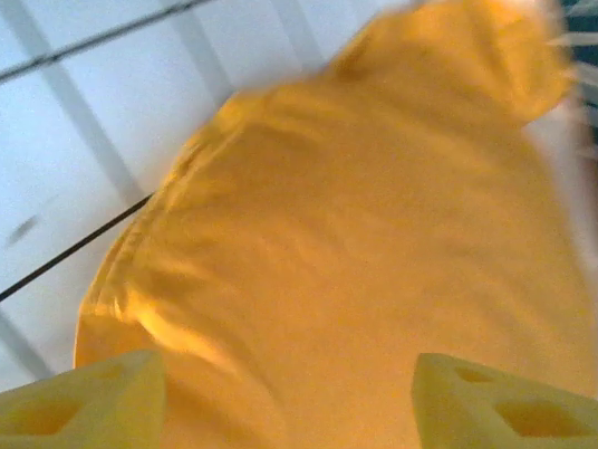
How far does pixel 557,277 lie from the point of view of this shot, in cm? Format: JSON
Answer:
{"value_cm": 38.8}
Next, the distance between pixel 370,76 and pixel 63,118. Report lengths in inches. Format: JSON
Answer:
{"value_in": 9.6}
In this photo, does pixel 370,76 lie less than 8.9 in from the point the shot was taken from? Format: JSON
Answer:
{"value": false}
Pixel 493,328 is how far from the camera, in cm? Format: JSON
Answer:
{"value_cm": 32.3}
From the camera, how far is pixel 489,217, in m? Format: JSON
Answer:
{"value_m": 0.362}
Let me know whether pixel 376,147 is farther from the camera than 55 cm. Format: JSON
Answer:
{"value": false}
